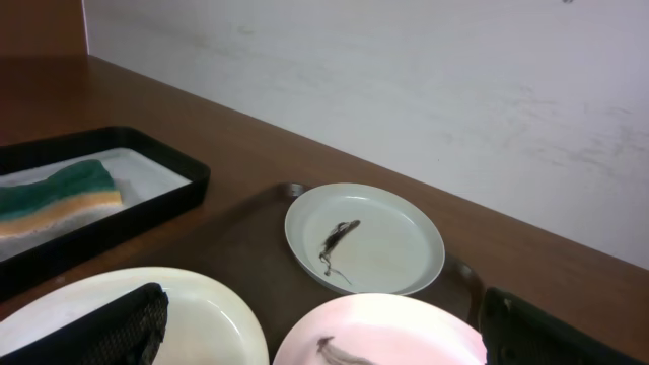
Relative to the camera, point (59, 140) sits at a depth of 40.8 cm.
From the lens, point (339, 236) is about 40.3 cm away.
Measured in 3D, the distance from point (148, 223) to point (59, 140) is 18.1 cm.
Weighing point (148, 223) against point (433, 67) for camera distance, the nearer is point (148, 223).
Relative to the camera, point (280, 46) sits at a depth of 65.6 cm.
A string stretched from point (280, 46) to point (433, 67) would measure 30.1 cm.
Looking at point (95, 262) and point (24, 306), the camera sits closer to point (24, 306).
